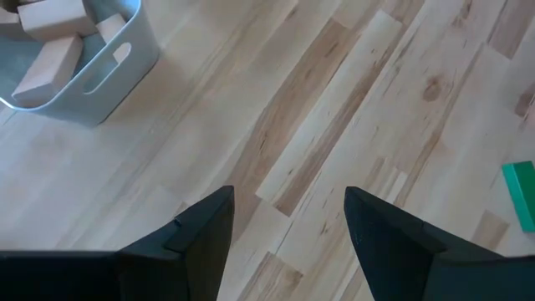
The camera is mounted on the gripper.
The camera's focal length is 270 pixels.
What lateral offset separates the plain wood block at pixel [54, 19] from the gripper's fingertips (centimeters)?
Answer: 23.0 cm to the left or so.
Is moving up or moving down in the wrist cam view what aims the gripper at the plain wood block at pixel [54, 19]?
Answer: Up in the wrist-cam view.
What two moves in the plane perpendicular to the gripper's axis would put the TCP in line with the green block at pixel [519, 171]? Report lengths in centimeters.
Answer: In gripper coordinates, pointing the fingers straight at the green block at pixel [519, 171] calls for a shift of 27.1 cm to the right and 6.7 cm down.
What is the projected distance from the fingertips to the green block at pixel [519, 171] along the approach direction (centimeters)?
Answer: Around 18.1 cm to go.
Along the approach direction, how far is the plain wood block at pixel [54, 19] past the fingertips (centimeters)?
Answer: The plain wood block at pixel [54, 19] is 20.7 cm ahead.
